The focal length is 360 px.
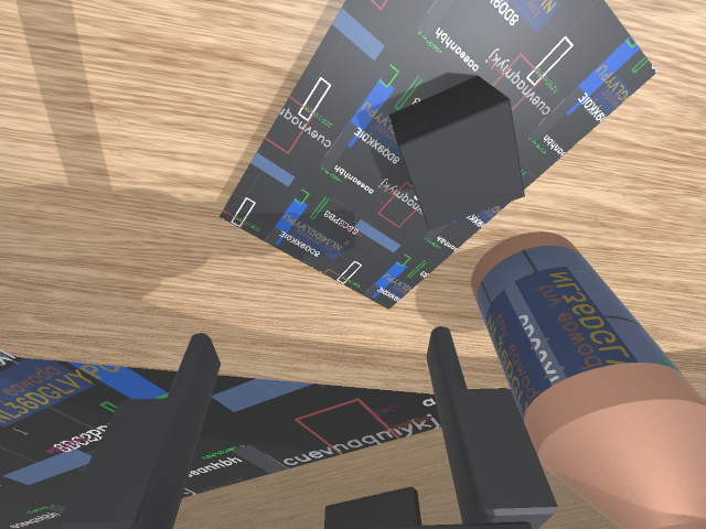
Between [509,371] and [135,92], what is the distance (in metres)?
0.233

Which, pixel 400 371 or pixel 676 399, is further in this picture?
pixel 400 371

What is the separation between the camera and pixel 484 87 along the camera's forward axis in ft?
0.460

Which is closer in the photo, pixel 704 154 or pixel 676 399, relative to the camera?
pixel 676 399

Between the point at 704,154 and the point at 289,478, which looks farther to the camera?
the point at 289,478

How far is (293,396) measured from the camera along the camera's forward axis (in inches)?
13.34

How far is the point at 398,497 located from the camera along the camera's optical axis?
6.861ft

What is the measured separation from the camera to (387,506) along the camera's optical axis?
6.853ft

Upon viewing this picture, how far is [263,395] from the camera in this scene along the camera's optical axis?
338mm

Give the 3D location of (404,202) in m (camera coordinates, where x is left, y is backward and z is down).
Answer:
(-0.027, -0.192, -0.033)

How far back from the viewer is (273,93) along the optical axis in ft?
0.570

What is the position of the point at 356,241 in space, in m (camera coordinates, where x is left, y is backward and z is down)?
(-0.002, -0.208, -0.013)

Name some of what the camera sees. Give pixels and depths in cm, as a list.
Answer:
- book [391,64]: 15.2 cm
- block [460,151]: 13.4 cm
- bottle [594,386]: 14.4 cm

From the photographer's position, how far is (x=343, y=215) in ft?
0.647

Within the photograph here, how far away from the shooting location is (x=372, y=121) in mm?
166

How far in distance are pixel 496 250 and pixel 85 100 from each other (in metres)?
0.238

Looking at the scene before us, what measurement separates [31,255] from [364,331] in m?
0.230

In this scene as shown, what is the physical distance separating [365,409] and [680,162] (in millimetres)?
303
